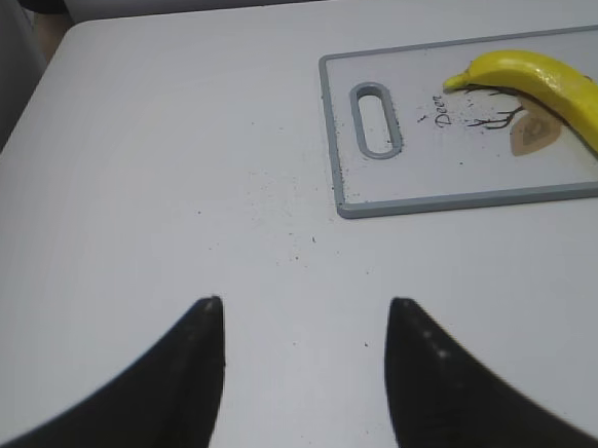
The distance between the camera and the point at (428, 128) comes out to 46.8 cm.
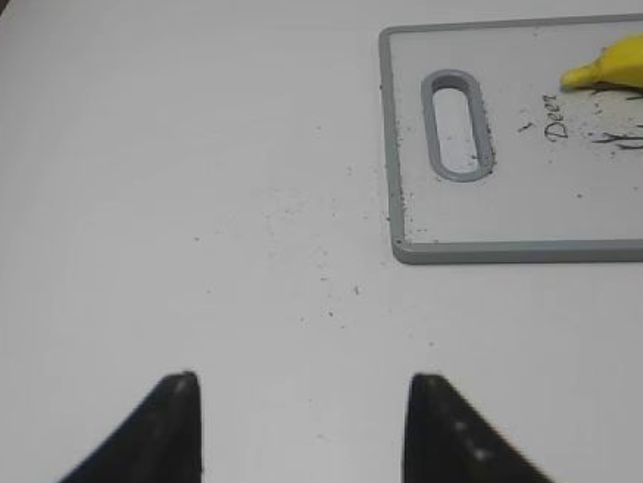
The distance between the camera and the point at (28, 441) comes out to 36.1 cm.
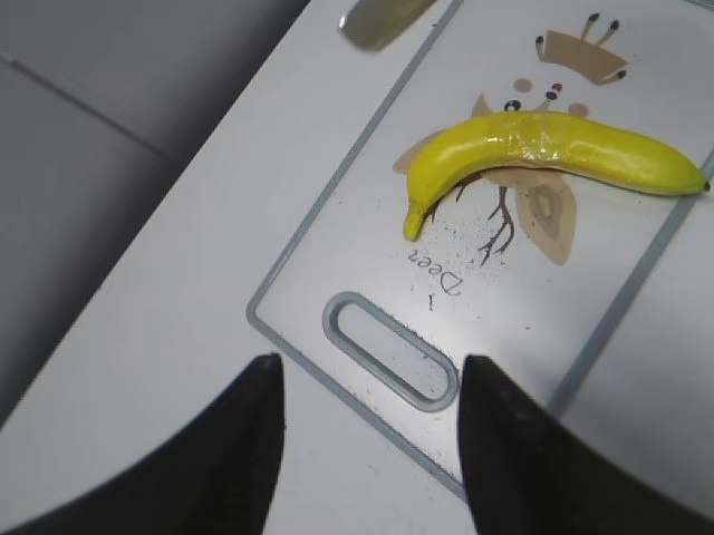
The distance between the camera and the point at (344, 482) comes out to 37.9 cm.
